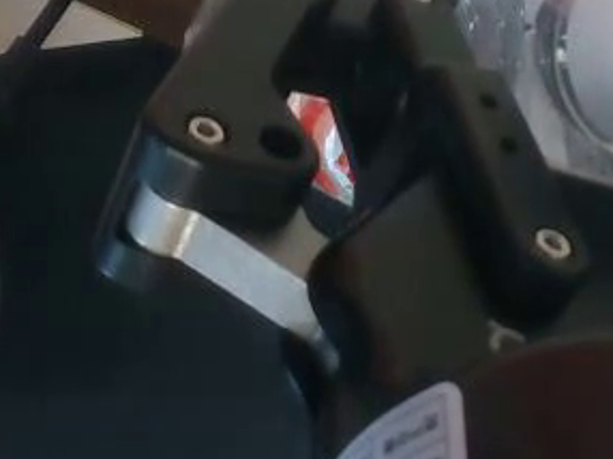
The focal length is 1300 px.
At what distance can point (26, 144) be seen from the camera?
174.6 centimetres

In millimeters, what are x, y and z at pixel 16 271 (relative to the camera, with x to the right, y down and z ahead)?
(-379, 54, 1733)

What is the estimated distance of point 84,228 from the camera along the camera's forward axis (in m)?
1.676

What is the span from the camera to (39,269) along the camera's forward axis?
1.713m

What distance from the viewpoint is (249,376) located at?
59.79 inches

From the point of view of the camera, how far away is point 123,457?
5.295ft

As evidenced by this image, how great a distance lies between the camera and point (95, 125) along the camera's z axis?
168.0 centimetres

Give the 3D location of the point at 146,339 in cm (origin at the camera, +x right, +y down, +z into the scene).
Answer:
(-19.4, 13.4, 161.0)

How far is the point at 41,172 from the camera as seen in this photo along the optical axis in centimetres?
172.5

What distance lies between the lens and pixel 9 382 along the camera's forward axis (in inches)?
67.84

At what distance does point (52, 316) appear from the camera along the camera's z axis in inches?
66.69
